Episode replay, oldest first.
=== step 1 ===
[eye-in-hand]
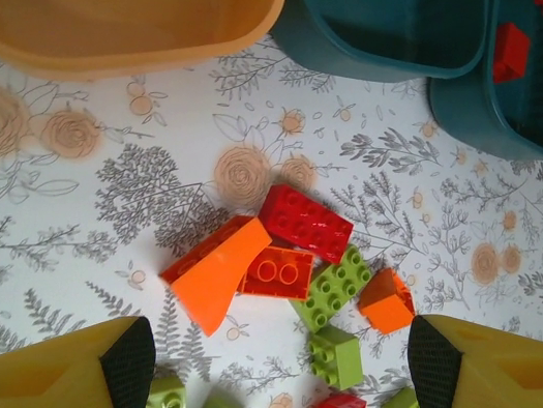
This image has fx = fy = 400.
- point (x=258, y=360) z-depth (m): 0.276
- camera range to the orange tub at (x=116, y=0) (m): 0.229
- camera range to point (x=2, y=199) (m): 0.210
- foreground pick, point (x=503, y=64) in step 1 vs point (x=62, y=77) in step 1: point (x=62, y=77) in step 1
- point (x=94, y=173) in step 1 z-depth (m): 0.229
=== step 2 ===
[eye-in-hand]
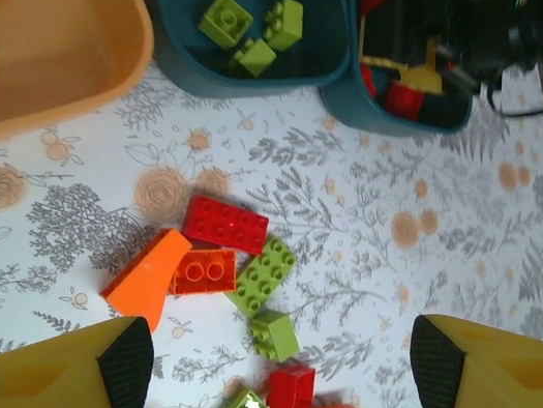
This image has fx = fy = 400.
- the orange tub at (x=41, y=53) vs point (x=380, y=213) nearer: orange tub at (x=41, y=53)
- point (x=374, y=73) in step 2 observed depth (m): 0.422
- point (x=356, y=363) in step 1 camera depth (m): 0.274
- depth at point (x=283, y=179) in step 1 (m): 0.284
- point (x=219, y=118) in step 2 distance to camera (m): 0.339
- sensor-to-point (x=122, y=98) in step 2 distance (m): 0.301
